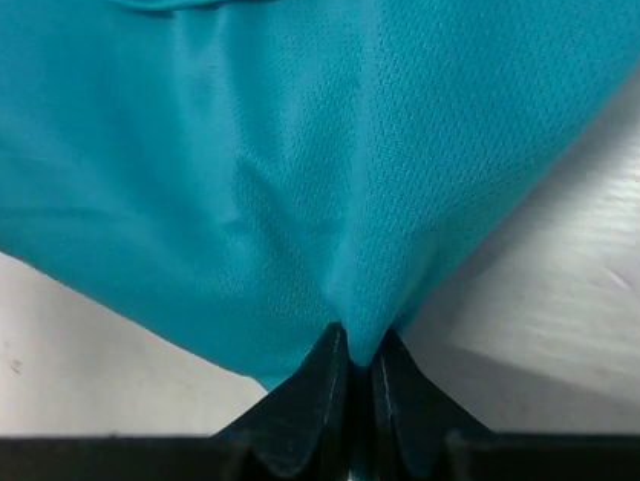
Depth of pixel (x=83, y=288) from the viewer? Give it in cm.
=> 18.1 cm.
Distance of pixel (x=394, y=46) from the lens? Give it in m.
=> 0.131 m.
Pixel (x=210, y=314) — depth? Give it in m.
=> 0.164 m.
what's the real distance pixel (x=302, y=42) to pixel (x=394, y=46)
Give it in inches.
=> 1.4 in.
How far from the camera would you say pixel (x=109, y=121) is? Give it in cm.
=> 18.1 cm.
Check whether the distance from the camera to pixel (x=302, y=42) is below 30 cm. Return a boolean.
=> True
